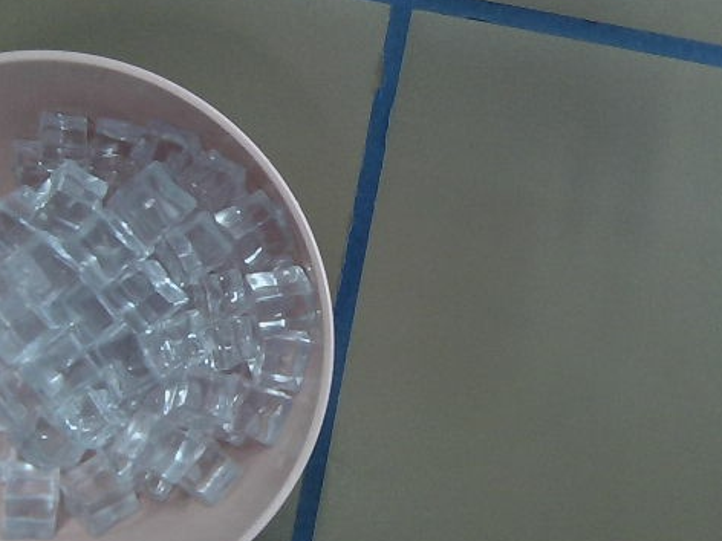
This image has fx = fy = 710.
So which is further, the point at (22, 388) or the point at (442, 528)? the point at (442, 528)
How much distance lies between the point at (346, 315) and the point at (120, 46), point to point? ~6.6 in
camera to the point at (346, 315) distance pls ~13.5 in
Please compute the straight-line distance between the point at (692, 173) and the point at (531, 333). ~4.3 in
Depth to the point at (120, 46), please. ~13.4 in
